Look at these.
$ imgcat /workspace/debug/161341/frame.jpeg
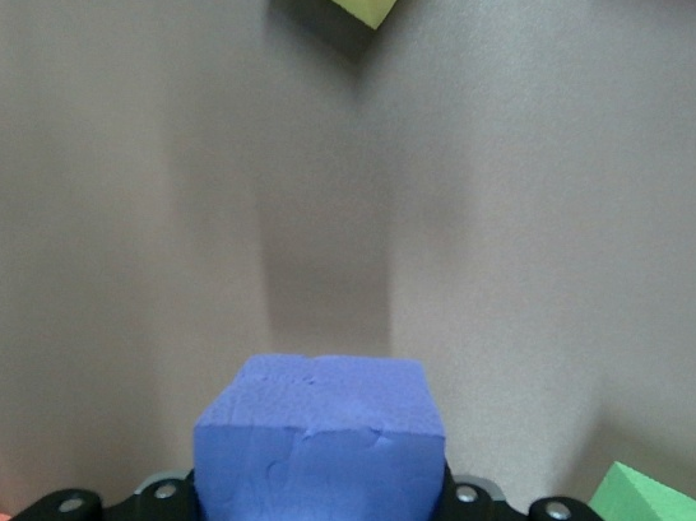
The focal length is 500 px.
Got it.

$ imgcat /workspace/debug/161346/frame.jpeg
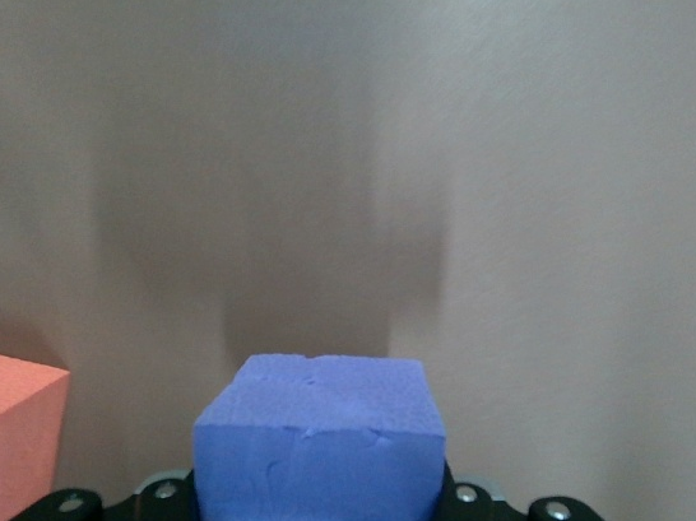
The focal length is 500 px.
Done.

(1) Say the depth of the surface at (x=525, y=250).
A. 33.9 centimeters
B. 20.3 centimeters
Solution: B
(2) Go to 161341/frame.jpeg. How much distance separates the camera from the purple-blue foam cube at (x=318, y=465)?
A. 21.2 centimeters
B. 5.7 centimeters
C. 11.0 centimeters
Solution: C
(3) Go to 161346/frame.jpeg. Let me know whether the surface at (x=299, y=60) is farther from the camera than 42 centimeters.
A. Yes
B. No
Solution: B
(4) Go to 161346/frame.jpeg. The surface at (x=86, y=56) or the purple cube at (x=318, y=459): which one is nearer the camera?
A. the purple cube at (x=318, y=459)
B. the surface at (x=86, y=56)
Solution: A
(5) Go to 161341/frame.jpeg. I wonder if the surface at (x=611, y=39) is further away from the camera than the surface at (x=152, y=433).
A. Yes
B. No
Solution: B
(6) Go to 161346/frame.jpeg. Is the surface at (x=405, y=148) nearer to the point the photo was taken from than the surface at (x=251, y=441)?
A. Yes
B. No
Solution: B
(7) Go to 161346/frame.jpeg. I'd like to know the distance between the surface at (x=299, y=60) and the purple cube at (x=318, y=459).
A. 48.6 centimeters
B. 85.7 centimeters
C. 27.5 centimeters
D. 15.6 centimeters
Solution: D
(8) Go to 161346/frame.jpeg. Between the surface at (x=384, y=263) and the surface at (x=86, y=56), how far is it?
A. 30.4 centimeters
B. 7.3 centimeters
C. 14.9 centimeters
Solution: C
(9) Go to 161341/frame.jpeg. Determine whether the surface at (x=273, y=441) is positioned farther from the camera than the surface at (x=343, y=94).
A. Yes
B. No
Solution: B
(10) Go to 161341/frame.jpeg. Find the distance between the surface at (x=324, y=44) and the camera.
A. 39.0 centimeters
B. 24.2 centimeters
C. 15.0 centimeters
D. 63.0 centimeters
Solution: B
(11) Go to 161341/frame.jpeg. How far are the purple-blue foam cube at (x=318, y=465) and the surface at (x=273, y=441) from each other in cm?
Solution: 1.2 centimeters.
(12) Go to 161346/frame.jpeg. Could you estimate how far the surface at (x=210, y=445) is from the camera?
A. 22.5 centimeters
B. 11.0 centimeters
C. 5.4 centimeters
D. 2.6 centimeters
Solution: B
